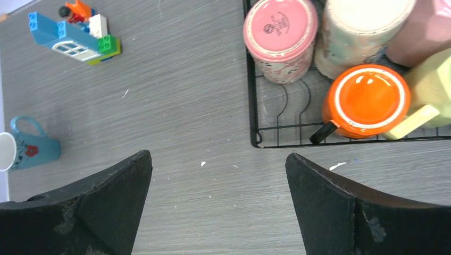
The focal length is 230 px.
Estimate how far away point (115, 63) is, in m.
0.523
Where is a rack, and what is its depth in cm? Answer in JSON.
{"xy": [285, 120], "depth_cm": 39.5}
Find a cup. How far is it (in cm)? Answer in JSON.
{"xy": [28, 151], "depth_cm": 48.8}
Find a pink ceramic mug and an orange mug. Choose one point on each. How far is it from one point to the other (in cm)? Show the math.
Pink ceramic mug: pixel (281, 21), depth ≈ 26.8 cm
Orange mug: pixel (367, 100), depth ≈ 25.9 cm
Offset in the image plane ≈ 13.4 cm
Depth offset = 26.8 − 25.9 = 0.9 cm
Distance = √(offset in the image plane² + depth offset²) = √(13.4² + 0.9²) = 13.4 cm
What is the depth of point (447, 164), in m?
0.319
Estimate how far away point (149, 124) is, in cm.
48.5
